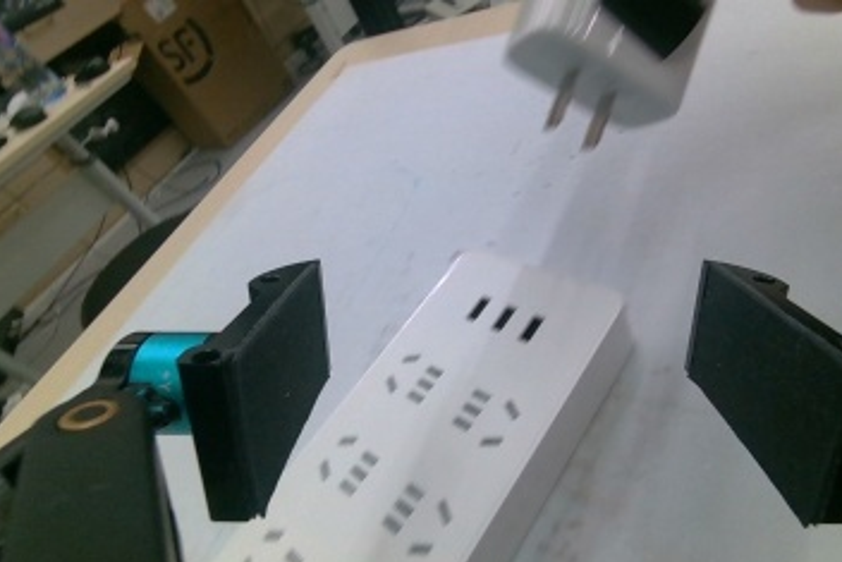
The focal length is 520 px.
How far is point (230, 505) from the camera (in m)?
0.07
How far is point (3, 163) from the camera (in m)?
1.06
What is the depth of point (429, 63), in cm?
50.0
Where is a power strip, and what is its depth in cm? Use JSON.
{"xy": [415, 489], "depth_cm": 18.3}
